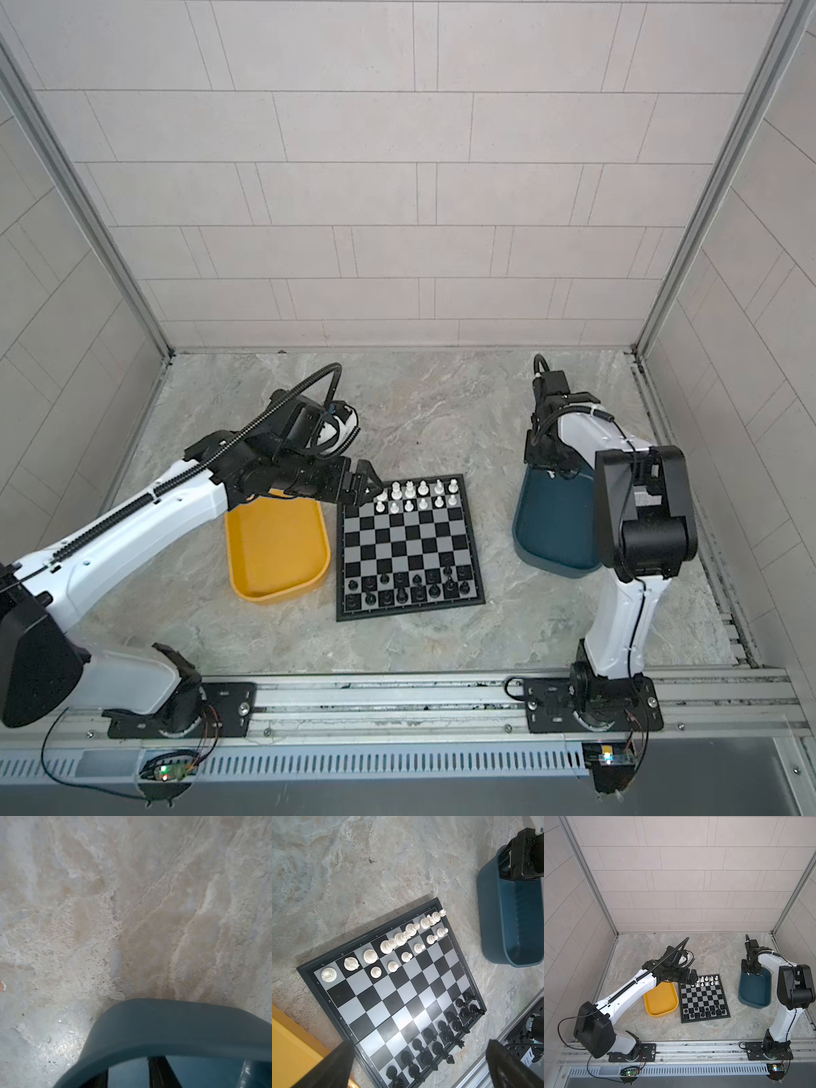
Operator: How far off are the gripper fingertips from the blue bin at (492, 922) in m?
Robot: 0.318 m.
